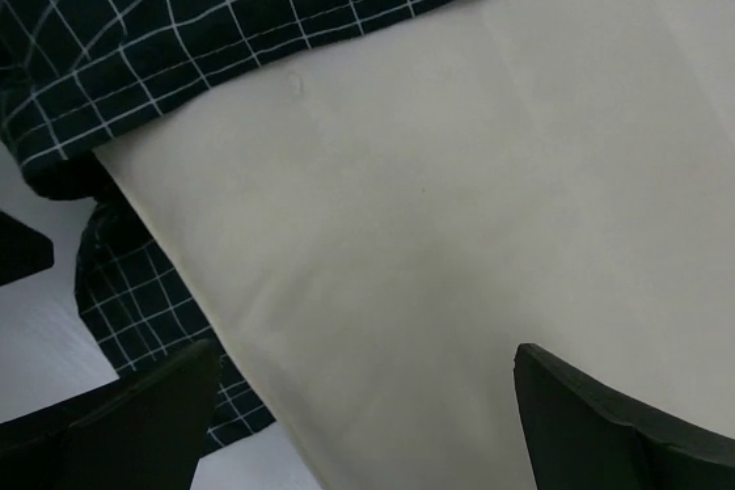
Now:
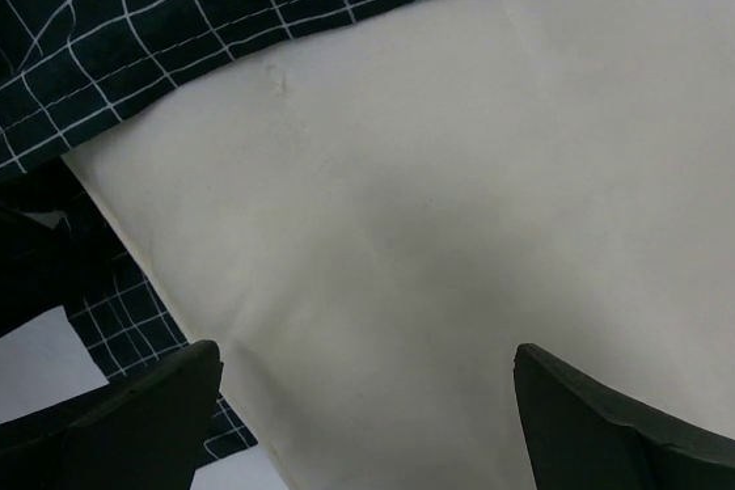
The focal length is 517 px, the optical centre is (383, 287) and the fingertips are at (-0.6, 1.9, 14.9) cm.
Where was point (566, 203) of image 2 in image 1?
[542, 190]
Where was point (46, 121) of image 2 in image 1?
[93, 113]
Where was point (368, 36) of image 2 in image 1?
[374, 45]
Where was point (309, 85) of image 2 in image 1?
[323, 88]
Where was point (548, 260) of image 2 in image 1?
[529, 240]
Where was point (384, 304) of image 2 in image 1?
[385, 284]
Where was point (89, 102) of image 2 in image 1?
[134, 98]
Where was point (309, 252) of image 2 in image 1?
[317, 238]
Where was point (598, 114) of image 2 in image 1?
[566, 115]
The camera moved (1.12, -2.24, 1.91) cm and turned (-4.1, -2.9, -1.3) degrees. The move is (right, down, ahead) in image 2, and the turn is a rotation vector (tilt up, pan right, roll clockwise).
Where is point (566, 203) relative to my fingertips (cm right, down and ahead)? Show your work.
In image 1: (542, 190)
Lens distortion: small
Without the rotation = (542, 190) rotated by (4.1, 2.9, 1.3) degrees = (577, 153)
Parallax in y = 153 - 203 = -50 px
Pixels from centre = 153 - 287 = -134 px
Depth = (focal length · move down - pixels from centre · move ahead) / parallax = (517 · (-2.24) - (-134) · 1.91) / (-50) = (-1158.08 - (-255.94)) / (-50) = -902.14 / (-50) = 18.0 cm
Right of the camera = (x - centre x) · depth / focal length = (566 - 383) · 18.0 / 517 = 6.4 cm
Down from the camera = (y - centre y) · depth / focal length = (203 - 287) · 18.0 / 517 = -2.9 cm
Offset = (right, down, depth) - fingertips = (6.4, -2.9, 18.0) - (-0.6, 1.9, 14.9) = (7.0, -4.8, 3.1) cm
Between the fingers? no
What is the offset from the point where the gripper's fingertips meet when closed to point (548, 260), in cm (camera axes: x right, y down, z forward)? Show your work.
In image 1: (529, 240)
Lens distortion: small
Without the rotation = (529, 240) rotated by (4.1, 2.9, 1.3) degrees = (561, 205)
Parallax in y = 205 - 260 = -55 px
Pixels from centre = 205 - 287 = -82 px
Depth = (focal length · move down - pixels from centre · move ahead) / parallax = (517 · (-2.24) - (-82) · 1.91) / (-55) = (-1158.08 - (-156.62)) / (-55) = -1001.46 / (-55) = 18.2 cm
Right of the camera = (x - centre x) · depth / focal length = (548 - 383) · 18.2 / 517 = 5.8 cm
Down from the camera = (y - centre y) · depth / focal length = (260 - 287) · 18.2 / 517 = -1.0 cm
Offset = (right, down, depth) - fingertips = (5.8, -1.0, 18.2) - (-0.6, 1.9, 14.9) = (6.4, -2.9, 3.3) cm
Between the fingers? no
